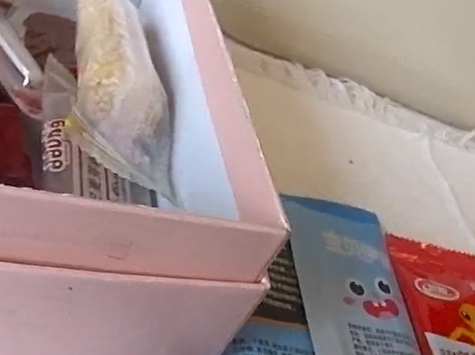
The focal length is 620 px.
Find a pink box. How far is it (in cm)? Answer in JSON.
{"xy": [26, 287], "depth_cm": 11.6}
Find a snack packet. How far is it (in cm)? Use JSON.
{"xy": [118, 119], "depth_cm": 17.4}
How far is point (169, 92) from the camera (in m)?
0.21
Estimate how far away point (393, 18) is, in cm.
31.9
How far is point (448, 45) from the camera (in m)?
0.34
